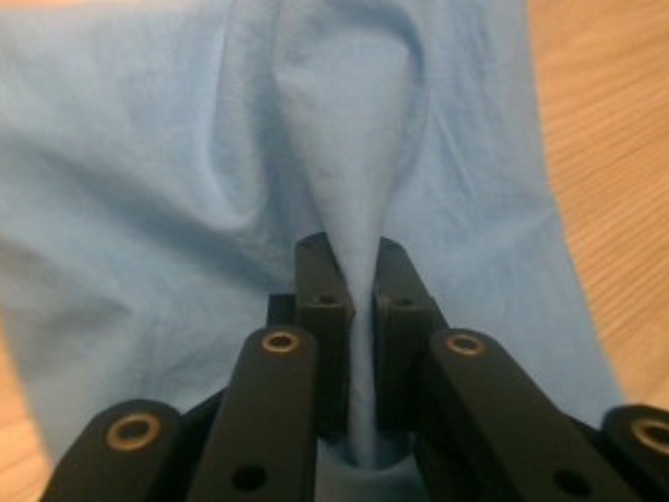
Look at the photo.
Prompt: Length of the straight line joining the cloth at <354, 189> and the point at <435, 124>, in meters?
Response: ~0.059 m

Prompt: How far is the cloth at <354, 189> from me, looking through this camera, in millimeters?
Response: ~103 mm

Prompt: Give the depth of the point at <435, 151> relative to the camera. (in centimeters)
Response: ~14.5 cm

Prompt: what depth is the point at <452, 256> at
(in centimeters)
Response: ~13.0 cm

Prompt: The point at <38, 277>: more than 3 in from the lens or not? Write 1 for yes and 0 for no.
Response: 1

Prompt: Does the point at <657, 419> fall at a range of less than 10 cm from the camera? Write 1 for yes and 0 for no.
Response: 1

